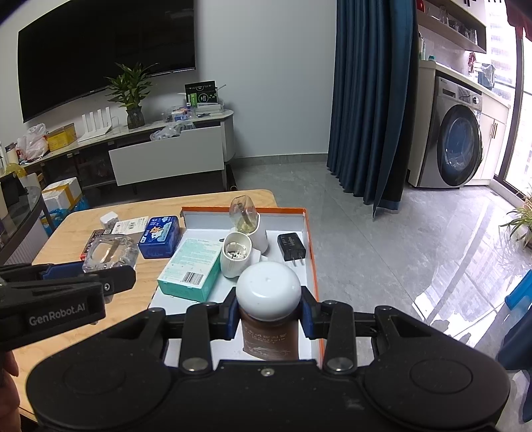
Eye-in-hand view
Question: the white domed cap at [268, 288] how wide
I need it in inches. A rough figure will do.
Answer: I'd say 1 in.

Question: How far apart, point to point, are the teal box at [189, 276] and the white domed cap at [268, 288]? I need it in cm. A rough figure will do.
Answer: 24 cm

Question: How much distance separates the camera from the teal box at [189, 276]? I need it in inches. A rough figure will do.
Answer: Around 13 in.

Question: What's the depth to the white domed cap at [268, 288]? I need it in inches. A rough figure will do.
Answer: Roughly 4 in from the viewpoint.

